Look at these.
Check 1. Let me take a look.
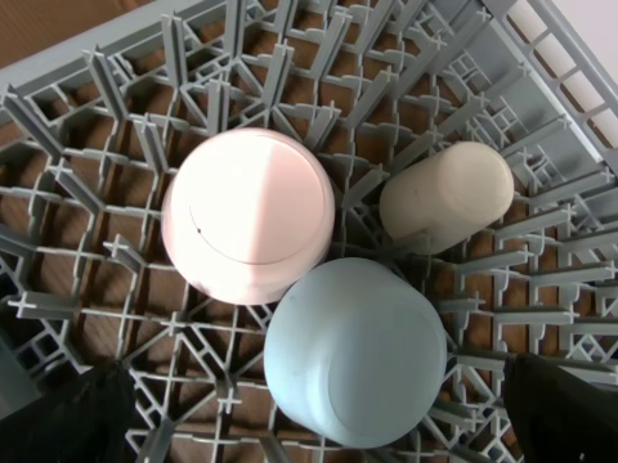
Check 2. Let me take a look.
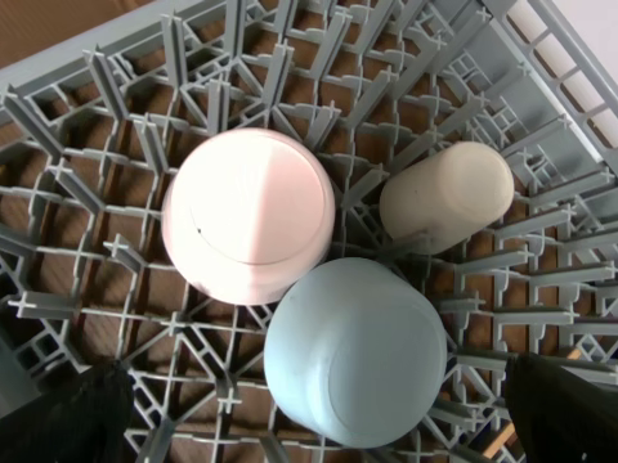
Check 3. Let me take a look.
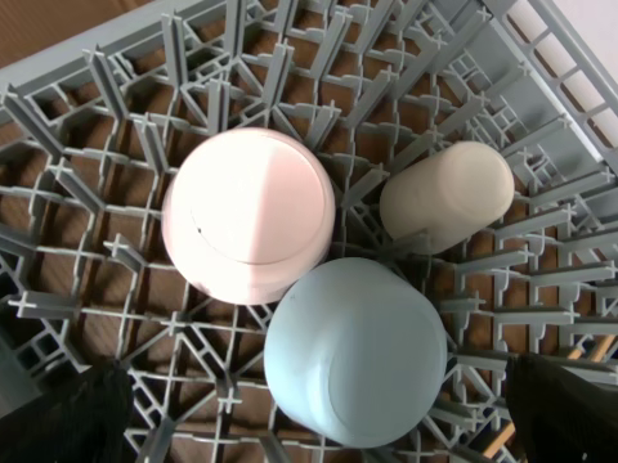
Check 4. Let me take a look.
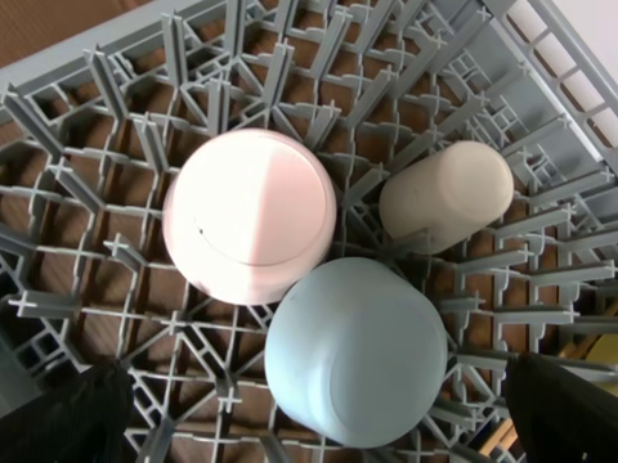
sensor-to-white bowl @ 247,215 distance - 24.8 centimeters
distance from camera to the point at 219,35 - 36.5 centimeters
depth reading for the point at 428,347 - 25.5 centimeters
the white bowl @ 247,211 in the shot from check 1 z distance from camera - 24.8 centimeters
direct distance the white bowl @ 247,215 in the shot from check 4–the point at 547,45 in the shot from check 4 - 31.5 centimeters
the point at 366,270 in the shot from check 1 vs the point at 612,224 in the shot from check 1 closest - the point at 366,270 in the shot from check 1
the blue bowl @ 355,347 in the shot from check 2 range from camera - 23.4 centimeters
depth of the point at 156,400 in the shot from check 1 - 28.9 centimeters
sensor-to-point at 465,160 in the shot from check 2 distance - 27.7 centimeters
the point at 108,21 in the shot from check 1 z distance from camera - 35.1 centimeters
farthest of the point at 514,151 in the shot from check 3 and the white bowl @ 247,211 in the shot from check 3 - the point at 514,151 in the shot from check 3
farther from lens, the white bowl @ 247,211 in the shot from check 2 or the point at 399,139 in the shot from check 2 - the point at 399,139 in the shot from check 2
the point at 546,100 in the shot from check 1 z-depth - 37.9 centimeters
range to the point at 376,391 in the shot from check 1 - 24.0 centimeters
